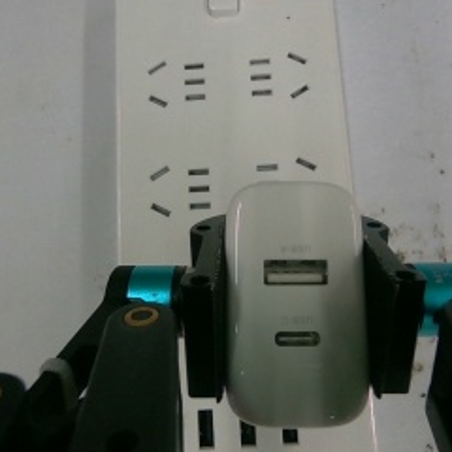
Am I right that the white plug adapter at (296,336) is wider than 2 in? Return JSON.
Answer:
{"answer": false}
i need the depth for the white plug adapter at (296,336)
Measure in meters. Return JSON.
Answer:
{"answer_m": 0.084}
